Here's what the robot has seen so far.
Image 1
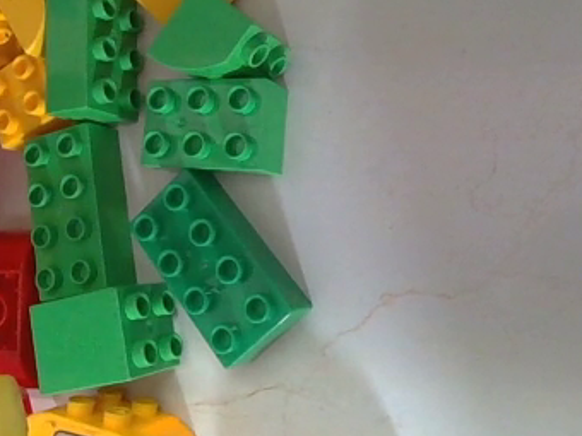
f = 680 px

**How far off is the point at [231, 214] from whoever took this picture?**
About 23.7 centimetres from the camera.

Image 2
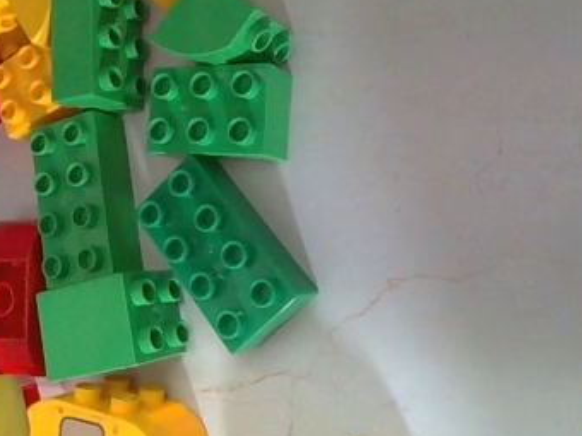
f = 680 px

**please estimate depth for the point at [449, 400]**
I'd estimate 21.6 centimetres.

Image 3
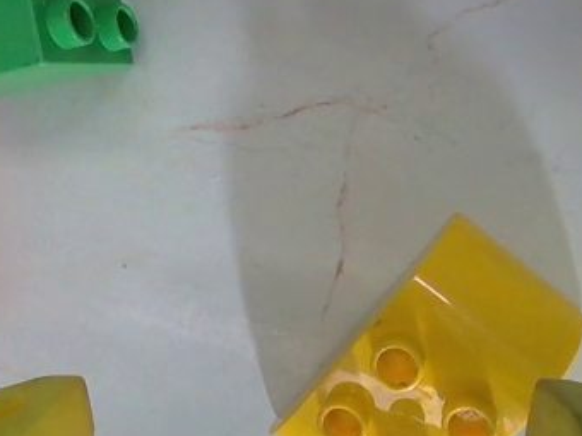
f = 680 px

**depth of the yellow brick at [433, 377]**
The yellow brick at [433, 377] sits about 12.1 centimetres away.

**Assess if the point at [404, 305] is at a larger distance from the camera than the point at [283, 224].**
nope

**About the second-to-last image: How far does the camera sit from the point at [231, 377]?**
I'd estimate 24.6 centimetres.

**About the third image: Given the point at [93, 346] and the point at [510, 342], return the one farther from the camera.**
The point at [93, 346] is farther.

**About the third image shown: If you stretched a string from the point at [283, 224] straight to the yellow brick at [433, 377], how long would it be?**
roughly 4.5 centimetres

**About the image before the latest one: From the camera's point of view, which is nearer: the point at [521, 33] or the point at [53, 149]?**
The closer one is the point at [521, 33].

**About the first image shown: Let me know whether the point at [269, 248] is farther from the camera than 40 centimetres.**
nope

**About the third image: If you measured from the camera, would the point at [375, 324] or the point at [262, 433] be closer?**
The point at [375, 324] is nearer.

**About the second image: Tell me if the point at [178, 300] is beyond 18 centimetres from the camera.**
yep

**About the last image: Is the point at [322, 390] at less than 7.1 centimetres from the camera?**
nope

